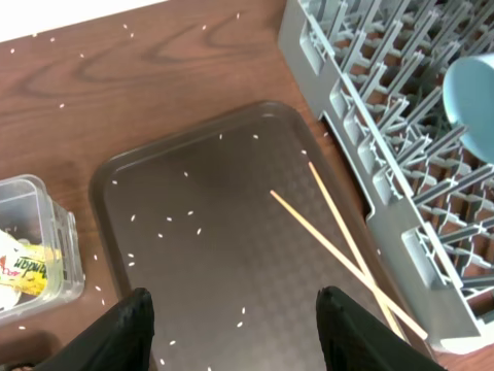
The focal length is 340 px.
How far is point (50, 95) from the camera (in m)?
0.48
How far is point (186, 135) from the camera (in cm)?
45.8
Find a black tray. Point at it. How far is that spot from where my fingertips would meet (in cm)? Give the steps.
Where the fingertips would meet: at (233, 303), depth ≈ 9.5 cm
Black tray: at (252, 264), depth ≈ 40.3 cm
Forward = object depth - fingertip depth = 40.3 - 9.5 = 30.8 cm
Right of the fingertips ≈ 2.0 cm
Down from the fingertips ≈ 6.1 cm
Straight-line distance = √(forward² + right² + down²) = √(30.8² + 2.0² + 6.1²) = 31.5 cm
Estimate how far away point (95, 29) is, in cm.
52.6
